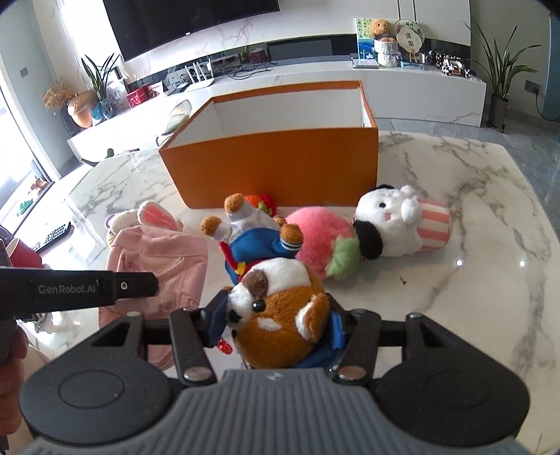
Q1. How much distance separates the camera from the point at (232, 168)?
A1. approx. 0.340 meters

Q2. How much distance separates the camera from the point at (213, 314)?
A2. approx. 0.103 meters

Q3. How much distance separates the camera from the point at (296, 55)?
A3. approx. 1.405 meters

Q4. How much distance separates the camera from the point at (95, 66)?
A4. approx. 1.370 meters

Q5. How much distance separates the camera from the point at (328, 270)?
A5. approx. 0.246 meters

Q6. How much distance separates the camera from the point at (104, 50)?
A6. approx. 1.397 meters

